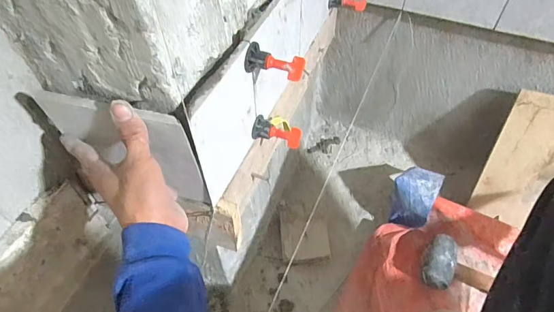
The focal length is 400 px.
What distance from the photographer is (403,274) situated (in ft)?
2.572

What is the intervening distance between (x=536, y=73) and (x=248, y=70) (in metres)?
0.568

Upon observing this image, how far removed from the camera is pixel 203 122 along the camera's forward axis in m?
0.363

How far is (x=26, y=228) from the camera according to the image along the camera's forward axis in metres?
0.448

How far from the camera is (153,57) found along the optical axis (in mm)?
315

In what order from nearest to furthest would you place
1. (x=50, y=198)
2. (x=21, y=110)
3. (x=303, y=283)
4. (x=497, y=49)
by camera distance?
(x=21, y=110), (x=50, y=198), (x=497, y=49), (x=303, y=283)

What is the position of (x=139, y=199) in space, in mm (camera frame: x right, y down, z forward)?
(-111, 35, 320)

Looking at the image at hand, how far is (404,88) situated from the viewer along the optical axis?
0.838m

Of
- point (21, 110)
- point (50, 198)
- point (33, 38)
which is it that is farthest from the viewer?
point (50, 198)

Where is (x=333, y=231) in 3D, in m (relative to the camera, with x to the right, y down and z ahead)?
(0.122, 0.163, 0.852)

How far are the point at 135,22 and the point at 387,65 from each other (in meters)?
0.623

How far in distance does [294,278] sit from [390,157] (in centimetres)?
37.5

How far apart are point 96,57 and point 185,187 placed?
16.3cm

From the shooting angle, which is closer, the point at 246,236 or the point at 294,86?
the point at 294,86

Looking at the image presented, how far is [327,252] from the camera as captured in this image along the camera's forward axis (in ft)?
2.630

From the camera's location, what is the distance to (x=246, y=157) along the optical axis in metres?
0.503

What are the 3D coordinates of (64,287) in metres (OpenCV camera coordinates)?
(-0.284, 0.175, 0.528)

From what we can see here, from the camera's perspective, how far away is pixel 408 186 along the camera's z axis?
783 mm

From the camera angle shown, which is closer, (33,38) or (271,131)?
(33,38)

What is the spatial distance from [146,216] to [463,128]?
0.762m

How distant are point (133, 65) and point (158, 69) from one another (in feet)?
0.085

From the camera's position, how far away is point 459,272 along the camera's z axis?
2.521 feet

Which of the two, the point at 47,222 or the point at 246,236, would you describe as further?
the point at 246,236
